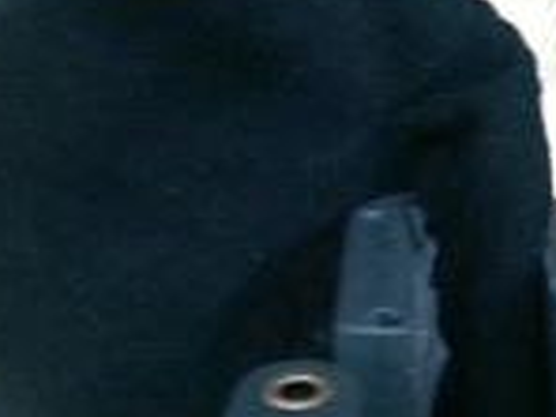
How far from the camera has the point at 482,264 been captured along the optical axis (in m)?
0.08

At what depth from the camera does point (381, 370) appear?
7.1 cm

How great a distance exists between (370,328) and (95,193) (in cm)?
3.1

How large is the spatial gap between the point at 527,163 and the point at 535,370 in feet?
0.07

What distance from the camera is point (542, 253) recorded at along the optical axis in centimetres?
8.4

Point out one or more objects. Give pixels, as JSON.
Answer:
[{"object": "black cloth", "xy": [133, 122]}]

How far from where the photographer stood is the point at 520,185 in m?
0.09

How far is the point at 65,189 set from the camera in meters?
0.08

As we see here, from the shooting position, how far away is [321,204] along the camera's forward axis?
0.09m

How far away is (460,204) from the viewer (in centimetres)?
8.7

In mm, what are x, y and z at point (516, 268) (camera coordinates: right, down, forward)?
(25, 6, 83)

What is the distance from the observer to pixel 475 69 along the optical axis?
0.09m

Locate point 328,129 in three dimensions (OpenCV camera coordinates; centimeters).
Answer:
(0.6, -0.9, 8.9)
